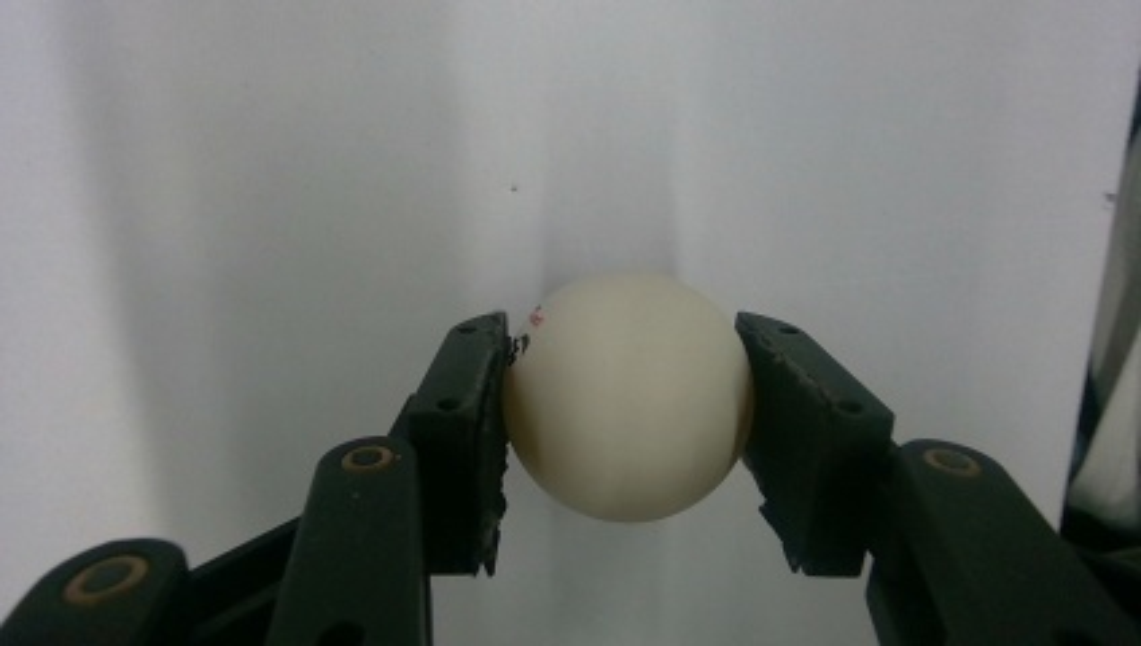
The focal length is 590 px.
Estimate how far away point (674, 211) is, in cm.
12.9
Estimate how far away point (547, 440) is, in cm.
7.6
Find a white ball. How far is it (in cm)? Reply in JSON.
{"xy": [628, 383], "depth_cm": 7.4}
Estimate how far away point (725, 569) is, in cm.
15.1
